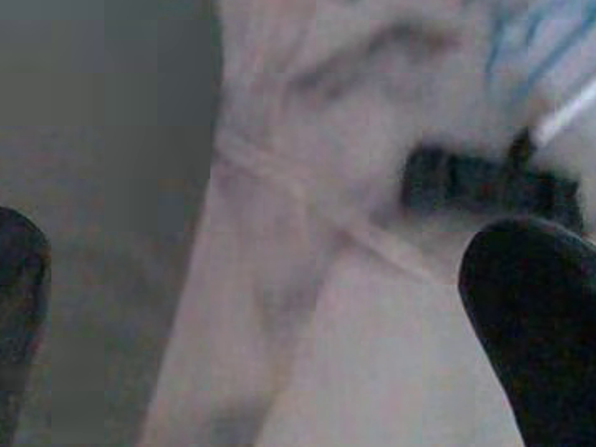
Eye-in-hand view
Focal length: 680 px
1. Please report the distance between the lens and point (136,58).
10.4 inches.
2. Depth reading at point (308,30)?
32.6 inches.
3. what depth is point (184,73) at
11.6 inches.
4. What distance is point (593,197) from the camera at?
34.1 inches.
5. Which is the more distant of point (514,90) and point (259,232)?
Point (514,90).
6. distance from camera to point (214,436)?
27.2 inches.
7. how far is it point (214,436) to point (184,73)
19.2 inches.
